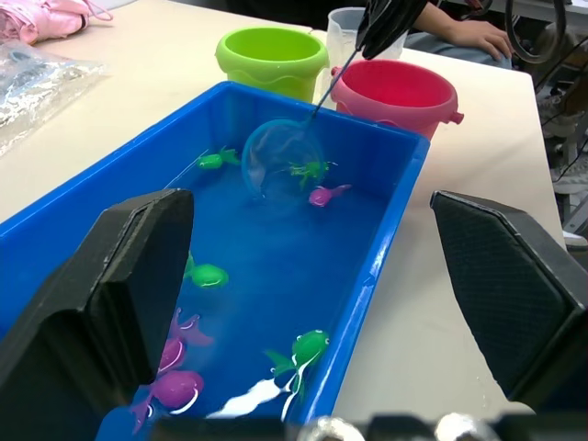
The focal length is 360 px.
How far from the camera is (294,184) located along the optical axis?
324 millimetres

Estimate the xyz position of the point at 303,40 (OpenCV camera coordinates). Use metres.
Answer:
(0.015, -0.193, 0.402)

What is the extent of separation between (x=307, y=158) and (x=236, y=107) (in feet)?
0.279

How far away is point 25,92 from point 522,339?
0.535m

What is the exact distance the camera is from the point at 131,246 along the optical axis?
6.2 cm

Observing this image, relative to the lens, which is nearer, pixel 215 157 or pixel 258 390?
pixel 258 390

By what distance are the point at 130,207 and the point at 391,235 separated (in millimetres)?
170

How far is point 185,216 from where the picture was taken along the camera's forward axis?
8.9 cm

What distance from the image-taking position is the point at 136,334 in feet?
0.206

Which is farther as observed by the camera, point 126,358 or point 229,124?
point 229,124

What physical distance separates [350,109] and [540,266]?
27.1 cm

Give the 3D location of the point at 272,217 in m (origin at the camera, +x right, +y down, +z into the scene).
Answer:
(-0.015, 0.002, 0.299)

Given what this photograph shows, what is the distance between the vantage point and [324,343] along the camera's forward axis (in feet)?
0.643

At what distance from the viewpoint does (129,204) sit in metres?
0.075

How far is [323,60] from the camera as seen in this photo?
36.1cm

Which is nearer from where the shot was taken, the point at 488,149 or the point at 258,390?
the point at 258,390

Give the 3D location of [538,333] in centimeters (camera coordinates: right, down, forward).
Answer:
(4.3, 2.0, 6.0)

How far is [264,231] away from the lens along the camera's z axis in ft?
0.934

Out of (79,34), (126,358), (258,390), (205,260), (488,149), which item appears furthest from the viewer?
(79,34)

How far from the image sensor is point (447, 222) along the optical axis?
91 millimetres

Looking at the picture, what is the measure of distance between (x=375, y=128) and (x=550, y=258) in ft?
0.813

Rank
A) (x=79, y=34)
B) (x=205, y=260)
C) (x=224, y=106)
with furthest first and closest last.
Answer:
(x=79, y=34)
(x=224, y=106)
(x=205, y=260)
